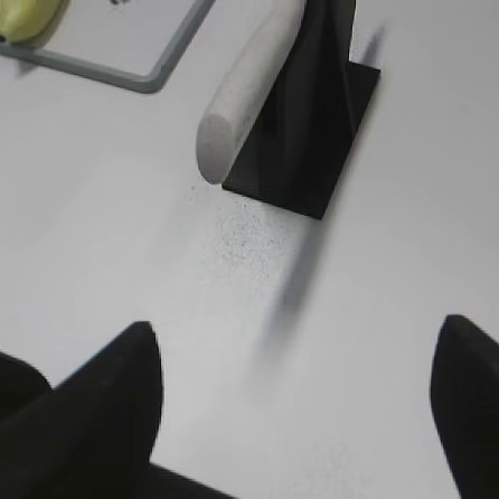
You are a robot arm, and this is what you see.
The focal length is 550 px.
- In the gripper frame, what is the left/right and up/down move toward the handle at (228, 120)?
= 2.9 cm left; 2.5 cm up
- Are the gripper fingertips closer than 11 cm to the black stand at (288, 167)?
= no
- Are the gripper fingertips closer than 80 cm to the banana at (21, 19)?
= yes
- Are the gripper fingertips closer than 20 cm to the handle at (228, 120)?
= yes
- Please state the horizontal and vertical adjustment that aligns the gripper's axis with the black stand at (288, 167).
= 0.4 cm left; 3.1 cm down
